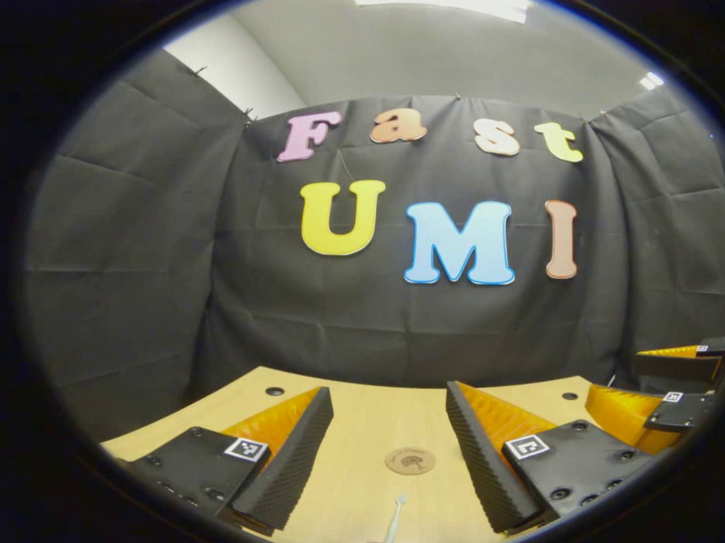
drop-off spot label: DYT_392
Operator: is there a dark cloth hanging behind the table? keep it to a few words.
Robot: yes, a black one
Operator: For this image, determine the depth of the pale wooden table at pixel (x=366, y=409). I need it in centimetres. Roughly is fine. Reply in plain English.
Robot: Roughly 56cm.
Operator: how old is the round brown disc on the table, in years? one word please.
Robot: unknown
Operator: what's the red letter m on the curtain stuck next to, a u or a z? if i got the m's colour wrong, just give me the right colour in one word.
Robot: blue
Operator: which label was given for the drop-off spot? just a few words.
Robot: it's DYT_392
